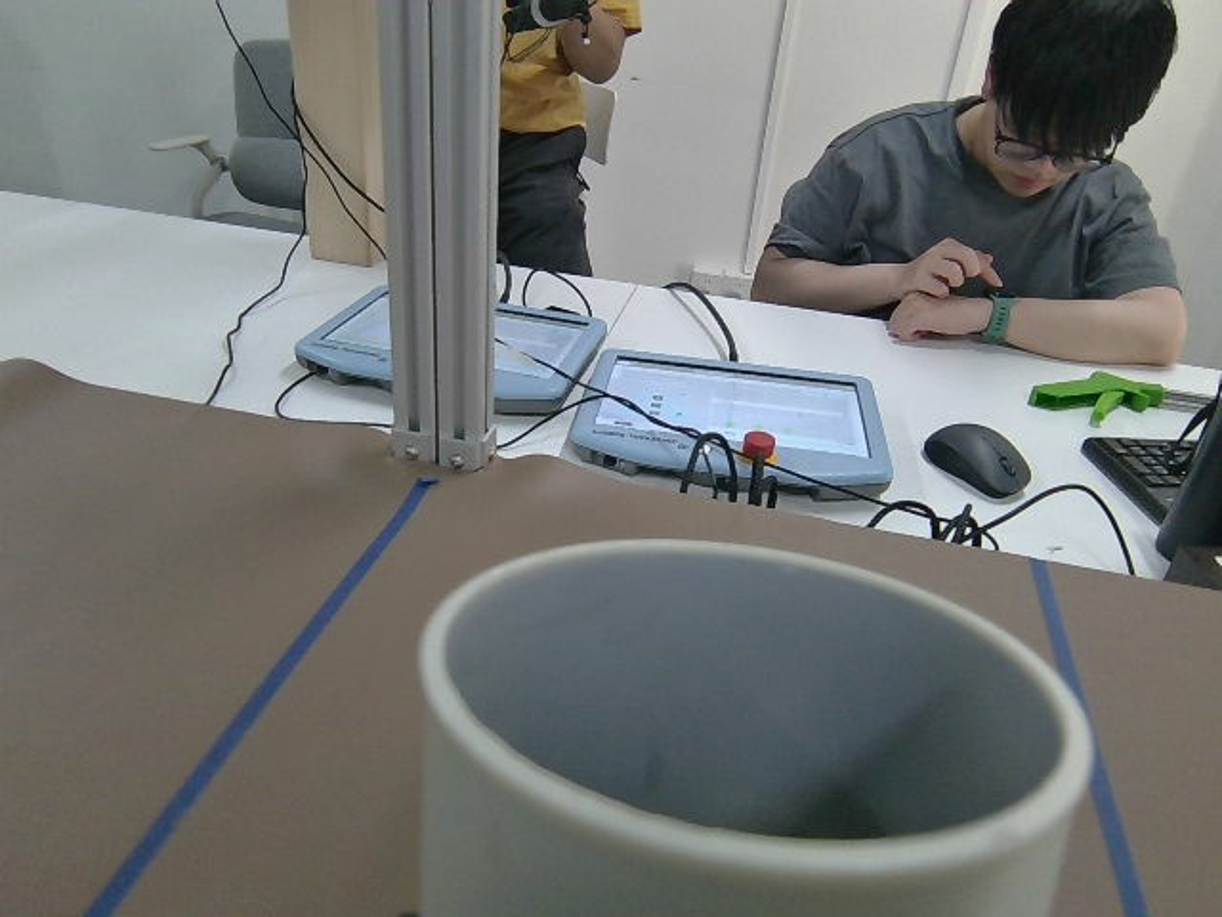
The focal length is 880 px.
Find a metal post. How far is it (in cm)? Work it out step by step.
Pixel: (442, 230)
Endpoints: (388, 234), (495, 234)
Apparent size = 495 - 388 = 107 px
Physical size ≈ 6.4 cm
Depth = focal length · physical size / apparent size = 880 · 6.4 / 107 = 52.6 cm
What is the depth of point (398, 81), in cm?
48.5
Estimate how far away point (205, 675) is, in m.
0.435
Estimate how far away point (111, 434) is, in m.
0.619
